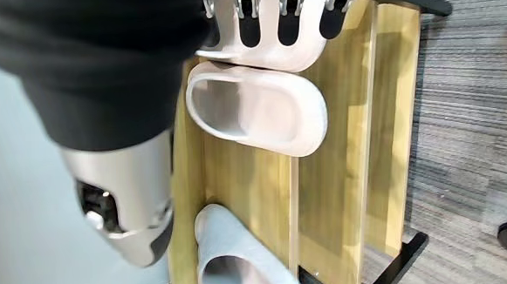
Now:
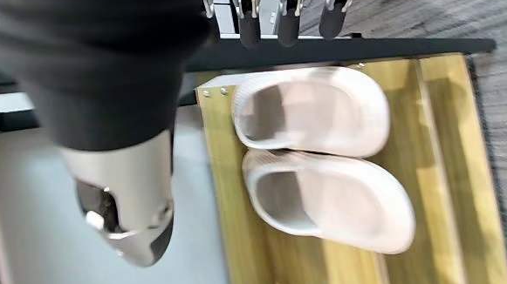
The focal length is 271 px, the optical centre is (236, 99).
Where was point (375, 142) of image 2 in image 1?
[309, 56]
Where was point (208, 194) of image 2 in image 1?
hidden
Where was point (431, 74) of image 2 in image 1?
[387, 27]
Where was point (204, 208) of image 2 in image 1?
hidden
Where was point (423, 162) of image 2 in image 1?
[356, 100]
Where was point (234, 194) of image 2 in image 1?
hidden
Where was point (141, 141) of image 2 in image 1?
on the gripper
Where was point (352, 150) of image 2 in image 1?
[288, 63]
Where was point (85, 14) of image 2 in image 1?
on the gripper
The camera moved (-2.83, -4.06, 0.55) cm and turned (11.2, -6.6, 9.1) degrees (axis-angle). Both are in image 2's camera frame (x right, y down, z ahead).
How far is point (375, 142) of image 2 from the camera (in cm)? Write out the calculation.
In image 1: (309, 56)
Lens distortion: small
With the camera's turn undone = (309, 56) rotated by (-11.2, 6.6, -9.1) degrees = (338, 95)
Shift in y = 95 - 142 = -47 px
Pixels from centre = 95 - 99 = -4 px
Depth = (focal length * move down - pixels from centre * move ahead) / shift = (271 * (-4.06) - (-4) * 0.55) / (-47) = (-1100.26 - (-2.2)) / (-47) = -1098.06 / (-47) = 23.4 cm
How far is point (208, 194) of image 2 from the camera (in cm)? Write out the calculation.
In image 1: hidden, so can't triangulate
Depth ~ 40.0 cm
